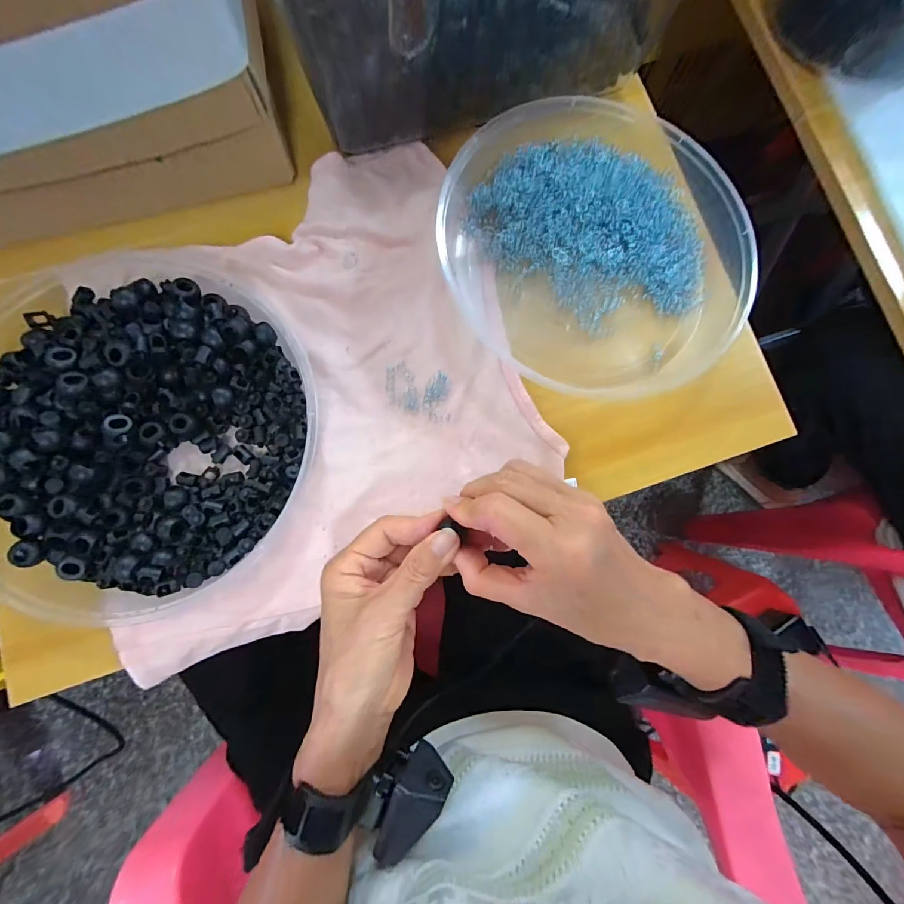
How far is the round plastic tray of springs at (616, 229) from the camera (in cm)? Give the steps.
Opposite edges: (435, 243), (756, 243)
Physical size ≈ 24.5 cm
Size in the image = 756 - 435 = 321 px
Focal length ≈ 390 px
Distance = focal length × physical size / size in the image = 390 × 24.5 / 321 = 29.8 cm
